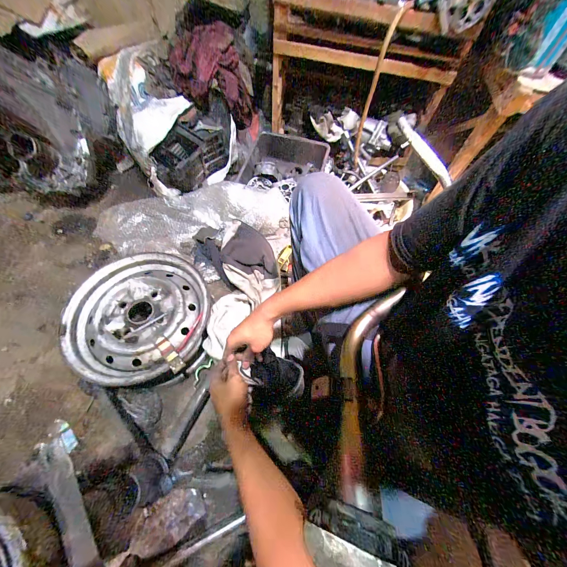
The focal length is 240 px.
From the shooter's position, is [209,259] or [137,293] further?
[209,259]

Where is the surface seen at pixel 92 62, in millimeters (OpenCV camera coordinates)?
(-664, -766, 835)

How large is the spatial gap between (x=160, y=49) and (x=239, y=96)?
266 millimetres

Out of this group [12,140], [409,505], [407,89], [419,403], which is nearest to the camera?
[409,505]

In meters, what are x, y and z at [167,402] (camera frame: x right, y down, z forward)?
(-0.318, 0.325, 0.659)

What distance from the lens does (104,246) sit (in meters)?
0.82

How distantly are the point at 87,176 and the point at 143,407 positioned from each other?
0.79 meters

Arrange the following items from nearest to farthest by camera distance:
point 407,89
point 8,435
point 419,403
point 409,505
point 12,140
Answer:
point 409,505 < point 419,403 < point 8,435 < point 12,140 < point 407,89

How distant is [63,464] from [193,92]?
1.12m

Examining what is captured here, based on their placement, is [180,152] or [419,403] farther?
[180,152]

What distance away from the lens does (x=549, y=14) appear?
0.51m

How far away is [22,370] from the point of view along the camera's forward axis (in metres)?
0.67

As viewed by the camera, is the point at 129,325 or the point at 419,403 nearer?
the point at 419,403

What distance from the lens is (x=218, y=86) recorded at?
2.534ft

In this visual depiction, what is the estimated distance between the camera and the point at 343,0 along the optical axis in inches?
23.71

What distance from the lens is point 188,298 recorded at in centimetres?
66.4

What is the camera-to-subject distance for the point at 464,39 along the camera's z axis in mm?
668

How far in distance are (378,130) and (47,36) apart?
1.16 m

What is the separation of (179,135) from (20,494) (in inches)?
39.93

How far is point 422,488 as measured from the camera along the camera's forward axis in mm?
289

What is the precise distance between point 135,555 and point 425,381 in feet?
2.23

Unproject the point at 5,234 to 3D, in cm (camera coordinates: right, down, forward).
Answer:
(-89.1, -15.7, 77.0)

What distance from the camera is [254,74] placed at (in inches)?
33.27
